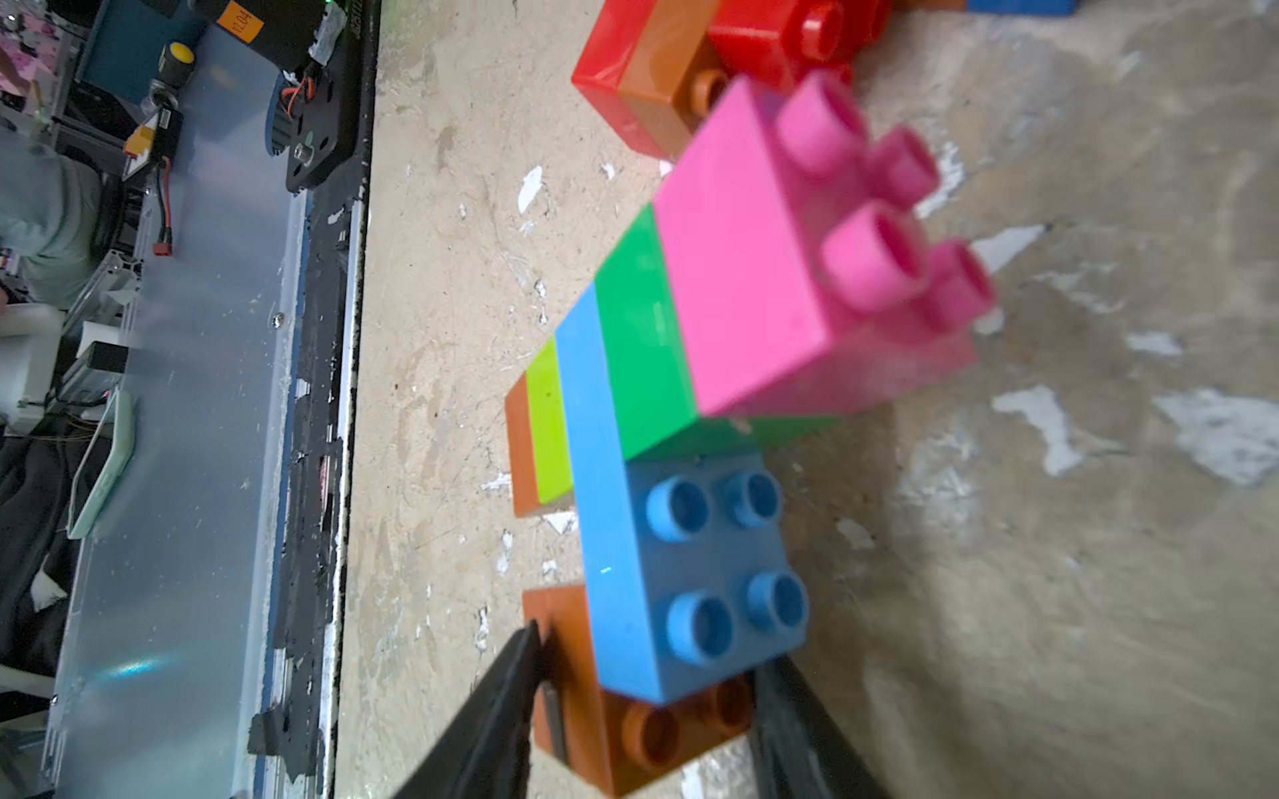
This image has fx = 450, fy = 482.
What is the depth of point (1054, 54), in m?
0.091
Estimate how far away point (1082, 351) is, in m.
0.083
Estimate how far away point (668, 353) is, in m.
0.062
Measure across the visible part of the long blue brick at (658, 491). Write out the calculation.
True span: about 3.5 cm
Edges: (577, 502), (771, 477)
Span in the image = sqrt((771 - 577)^2 + (502 - 477)^2) = 196 px
